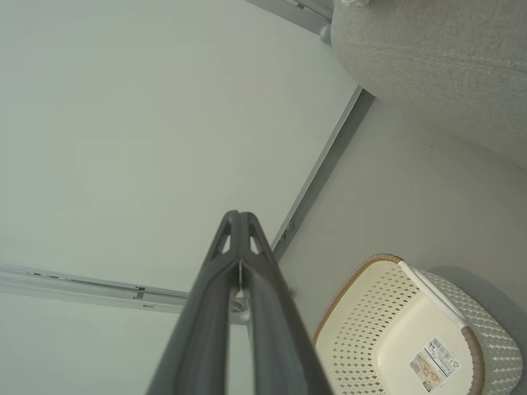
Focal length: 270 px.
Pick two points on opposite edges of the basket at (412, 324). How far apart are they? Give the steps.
Real span ≈ 26.9 cm
Endpoints: (318, 324), (499, 324)
Span in the image = 499 − 318 = 181 px
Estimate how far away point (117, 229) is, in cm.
86.9
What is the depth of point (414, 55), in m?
0.23
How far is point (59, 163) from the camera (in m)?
0.74
